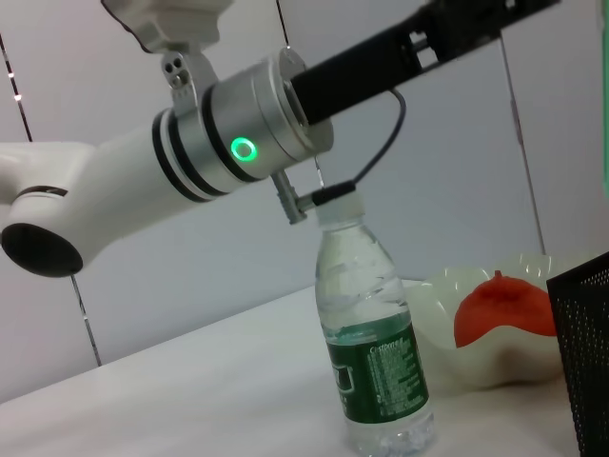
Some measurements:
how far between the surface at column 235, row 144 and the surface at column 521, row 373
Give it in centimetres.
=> around 26.5 centimetres
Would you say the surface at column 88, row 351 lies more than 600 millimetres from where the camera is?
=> yes
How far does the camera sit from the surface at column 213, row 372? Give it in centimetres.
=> around 64.2 centimetres
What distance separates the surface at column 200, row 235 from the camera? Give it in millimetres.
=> around 868 millimetres
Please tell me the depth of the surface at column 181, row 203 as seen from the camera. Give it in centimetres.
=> around 37.3 centimetres
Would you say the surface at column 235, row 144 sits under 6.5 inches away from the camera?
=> no
